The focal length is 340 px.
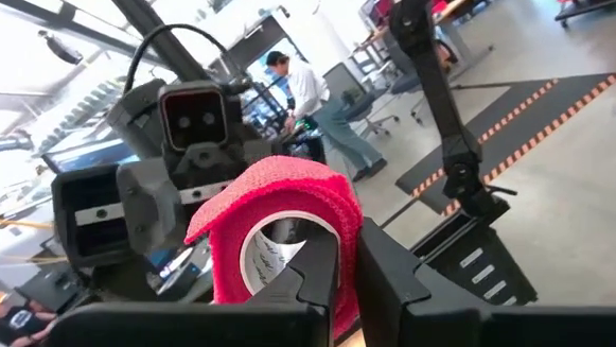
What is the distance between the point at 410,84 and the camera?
4.239m

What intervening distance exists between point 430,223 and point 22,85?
408.3cm

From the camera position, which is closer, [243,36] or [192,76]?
[192,76]

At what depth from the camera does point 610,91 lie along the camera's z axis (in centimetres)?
216.0

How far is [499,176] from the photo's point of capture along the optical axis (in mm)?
2223

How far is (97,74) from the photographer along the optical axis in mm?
3976

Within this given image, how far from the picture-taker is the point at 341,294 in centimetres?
9.7

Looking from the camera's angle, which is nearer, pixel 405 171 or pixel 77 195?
pixel 77 195

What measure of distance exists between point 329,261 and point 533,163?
2.457 m

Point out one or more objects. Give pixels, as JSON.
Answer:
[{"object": "red bandage roll", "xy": [281, 232]}]

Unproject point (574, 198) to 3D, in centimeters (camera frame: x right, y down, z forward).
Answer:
(132.9, 12.7, 166.5)

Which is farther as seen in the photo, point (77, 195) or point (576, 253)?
point (576, 253)

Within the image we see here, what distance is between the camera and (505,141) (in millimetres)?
2527

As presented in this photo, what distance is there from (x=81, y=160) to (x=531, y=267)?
1.791 meters

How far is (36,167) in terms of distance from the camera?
4.075 m

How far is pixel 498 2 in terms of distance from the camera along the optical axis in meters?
5.271

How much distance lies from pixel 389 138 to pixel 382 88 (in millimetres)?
767

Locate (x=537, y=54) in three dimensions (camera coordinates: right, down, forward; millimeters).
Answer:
(2291, -1188, 3360)
